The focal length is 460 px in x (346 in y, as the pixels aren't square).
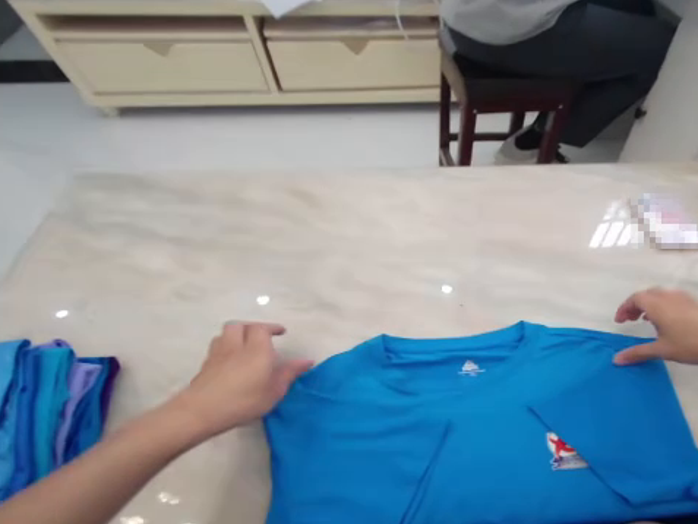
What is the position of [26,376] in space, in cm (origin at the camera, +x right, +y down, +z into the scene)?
(-27.5, 14.1, 45.9)

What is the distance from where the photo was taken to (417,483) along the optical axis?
0.356 m

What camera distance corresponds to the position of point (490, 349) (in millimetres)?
461

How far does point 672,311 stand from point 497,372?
188 mm

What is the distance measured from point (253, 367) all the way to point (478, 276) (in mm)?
327

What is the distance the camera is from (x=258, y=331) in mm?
448

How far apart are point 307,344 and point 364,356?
0.218 ft

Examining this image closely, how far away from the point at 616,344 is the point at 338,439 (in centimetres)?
32.4

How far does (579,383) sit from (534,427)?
0.265ft

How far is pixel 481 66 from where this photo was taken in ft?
3.547

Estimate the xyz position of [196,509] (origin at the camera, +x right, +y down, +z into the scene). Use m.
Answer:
(-0.130, 0.277, 0.375)

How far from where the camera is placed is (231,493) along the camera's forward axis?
38.1 cm

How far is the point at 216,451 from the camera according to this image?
41.5 centimetres

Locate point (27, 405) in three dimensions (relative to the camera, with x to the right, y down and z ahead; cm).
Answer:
(-26.7, 16.8, 43.8)

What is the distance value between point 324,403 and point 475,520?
200 mm

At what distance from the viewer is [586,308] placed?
0.510 metres

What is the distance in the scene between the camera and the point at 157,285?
2.137 feet

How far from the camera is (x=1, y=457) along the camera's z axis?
400mm
